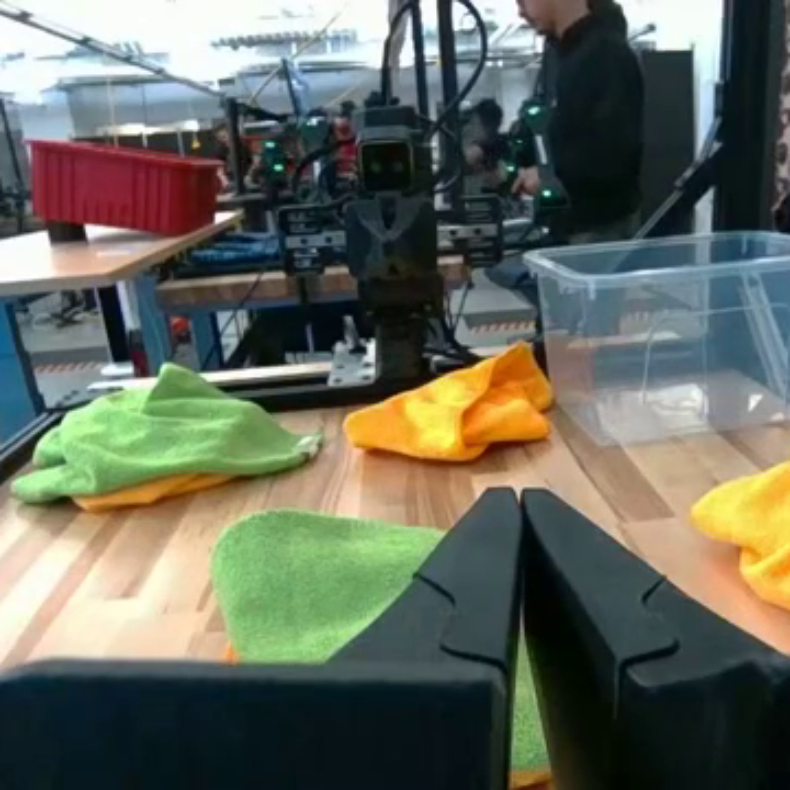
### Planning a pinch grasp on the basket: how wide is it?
The width across the basket works out to 0.20m.

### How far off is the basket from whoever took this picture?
The camera sees the basket at a depth of 1.89m.

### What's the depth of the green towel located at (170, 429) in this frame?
The camera's distance to the green towel located at (170, 429) comes out to 0.59m.

